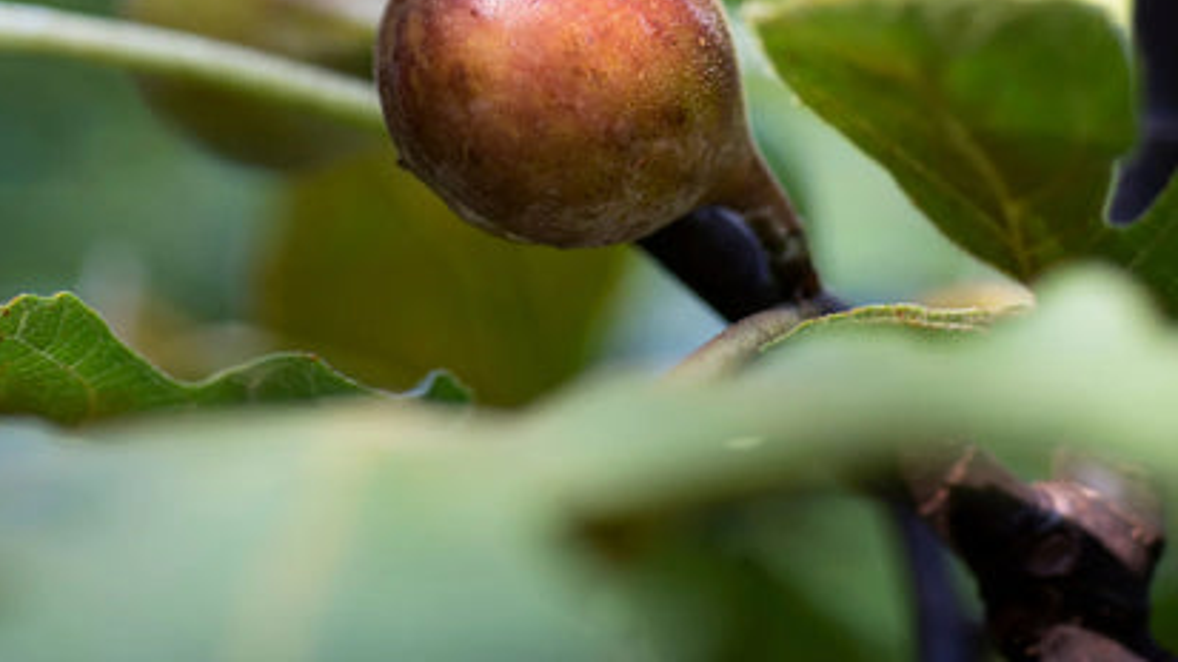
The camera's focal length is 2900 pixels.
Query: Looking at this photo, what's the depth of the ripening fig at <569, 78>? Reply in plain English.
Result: Roughly 27.2 cm.
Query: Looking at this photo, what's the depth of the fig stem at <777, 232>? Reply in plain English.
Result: Roughly 29.2 cm.
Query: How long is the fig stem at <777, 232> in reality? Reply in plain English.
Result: I'd say 1.6 cm.
